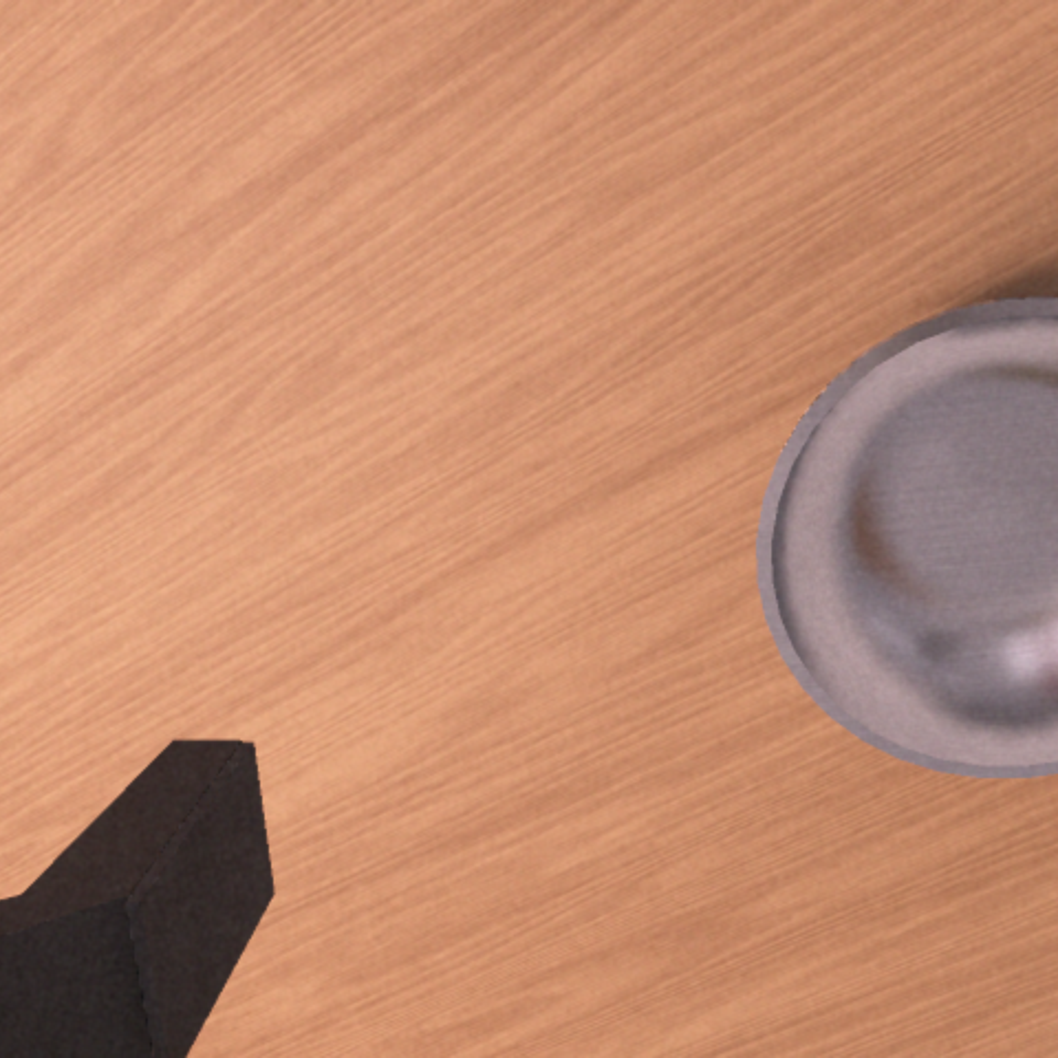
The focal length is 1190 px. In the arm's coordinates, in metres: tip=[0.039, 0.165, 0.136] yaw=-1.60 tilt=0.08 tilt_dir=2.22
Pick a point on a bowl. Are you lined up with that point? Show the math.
Bowl: pixel (1021, 536)
Where the gripper would land: (734, 443)
Error right in the picture ~ 0.063 m
Error up in the picture ~ -0.018 m
Picture right, in the arm's axes = (cos(yaw), sin(yaw)) = (cos(-1.60), sin(-1.60)) = (-0.029, -1.000)
Picture up, in the arm's axes = (-sin(yaw), cos(yaw)) = (1.000, -0.029)
Move = error right * picture right + error up * picture up = 0.063 * (-0.029, -1.000) + (-0.018) * (1.000, -0.029) = (-0.020, -0.062) m
Goal = tip + move = (0.039, 0.165) + (-0.020, -0.062) = (0.019, 0.103) m
Length of the move = sqrt((-0.020)**2 + (-0.062)**2) = 0.065 m
Lined up (within 0.02 m)? 0.065 >= 0.02, so no
